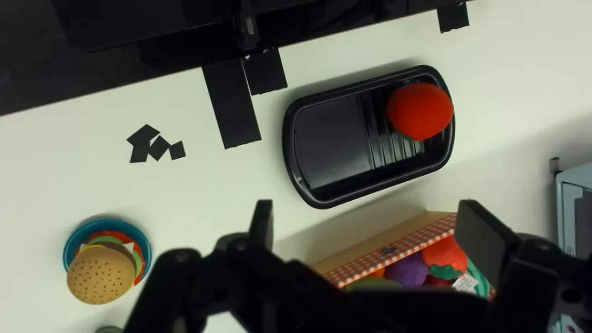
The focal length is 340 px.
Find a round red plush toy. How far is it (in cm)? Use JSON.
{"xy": [420, 109], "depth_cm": 43.2}
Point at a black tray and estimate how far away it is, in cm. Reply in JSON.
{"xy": [350, 158], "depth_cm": 49.4}
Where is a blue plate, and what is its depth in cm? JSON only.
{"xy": [109, 225], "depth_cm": 42.4}
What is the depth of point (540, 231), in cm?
62.1
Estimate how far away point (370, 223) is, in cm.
52.9
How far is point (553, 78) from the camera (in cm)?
56.3
